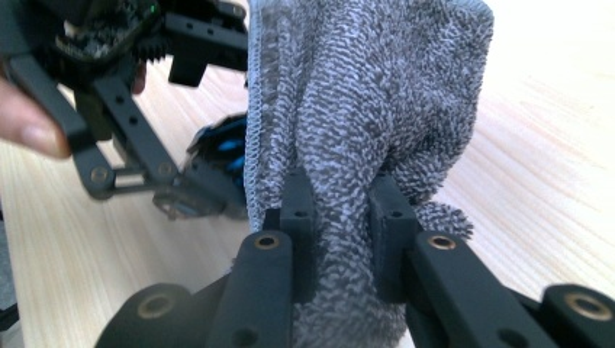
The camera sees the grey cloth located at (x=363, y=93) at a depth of 9.5 cm.
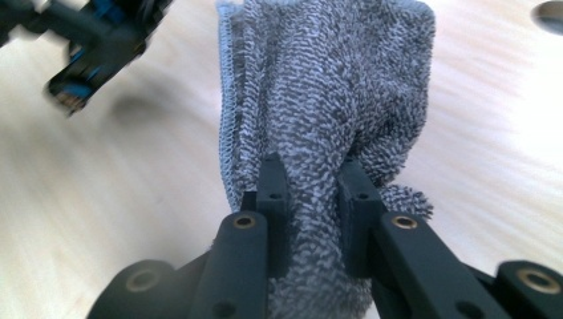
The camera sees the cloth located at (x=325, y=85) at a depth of 9.6 cm.
